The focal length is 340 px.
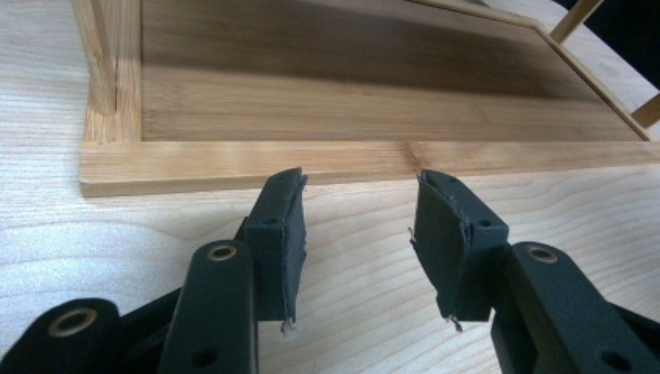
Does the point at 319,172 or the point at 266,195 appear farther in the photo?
the point at 319,172

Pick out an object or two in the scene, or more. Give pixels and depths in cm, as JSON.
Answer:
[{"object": "bare bottom shelf", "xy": [351, 100], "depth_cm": 20.6}]

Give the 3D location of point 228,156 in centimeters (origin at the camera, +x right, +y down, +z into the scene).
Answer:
(-4.3, -1.3, 14.5)

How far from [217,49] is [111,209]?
111 mm

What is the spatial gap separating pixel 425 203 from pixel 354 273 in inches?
2.26

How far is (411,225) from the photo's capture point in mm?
169

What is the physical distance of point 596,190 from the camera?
0.816 ft

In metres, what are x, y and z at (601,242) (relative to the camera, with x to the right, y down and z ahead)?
(0.175, 0.036, 0.214)

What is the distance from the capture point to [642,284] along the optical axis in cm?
20.3

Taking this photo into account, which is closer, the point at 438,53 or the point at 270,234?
the point at 270,234

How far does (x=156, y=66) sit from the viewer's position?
0.552 ft

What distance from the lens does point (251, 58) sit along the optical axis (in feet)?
0.647

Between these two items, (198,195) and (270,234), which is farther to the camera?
(198,195)

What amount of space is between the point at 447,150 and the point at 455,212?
12.7cm

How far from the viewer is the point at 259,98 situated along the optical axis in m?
0.180

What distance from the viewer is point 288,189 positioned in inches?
3.60

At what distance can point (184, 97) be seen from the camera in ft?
0.535

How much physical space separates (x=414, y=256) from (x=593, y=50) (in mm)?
485
